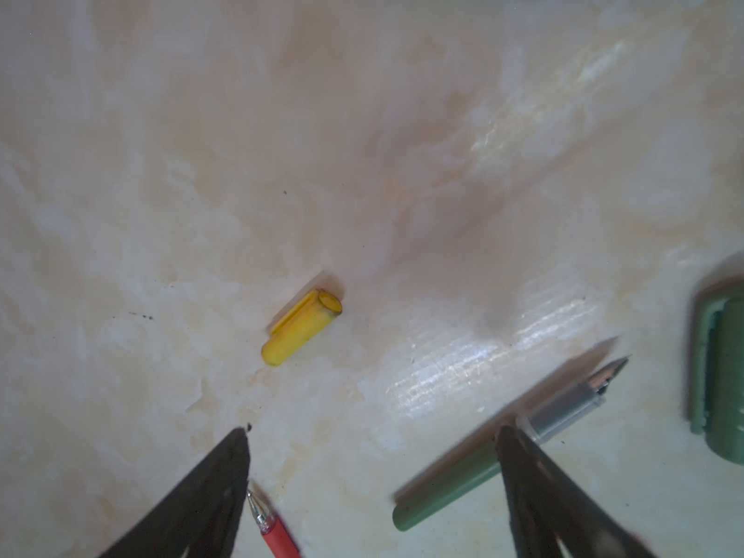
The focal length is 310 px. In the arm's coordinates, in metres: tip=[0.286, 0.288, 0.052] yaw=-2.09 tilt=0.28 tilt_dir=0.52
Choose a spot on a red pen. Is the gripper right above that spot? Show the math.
Red pen: pixel (262, 514)
Going straight down, the gripper lands at: (393, 359)
Error right in the picture ~ -0.071 m
Error up in the picture ~ -0.102 m
Picture right, in the arm's axes = (cos(yaw), sin(yaw)) = (cos(-2.09), sin(-2.09)) = (-0.496, -0.868)
Picture up, in the arm's axes = (-sin(yaw), cos(yaw)) = (0.868, -0.496)
Move = error right * picture right + error up * picture up = -0.071 * (-0.496, -0.868) + (-0.102) * (0.868, -0.496) = (-0.053, 0.112) m
New position = tip + move = (0.286, 0.288) + (-0.053, 0.112) = (0.233, 0.400) m
Distance to move = sqrt((-0.053)**2 + 0.112**2) = 0.124 m
Lined up (within 0.02 m)? 0.124 >= 0.02, so no
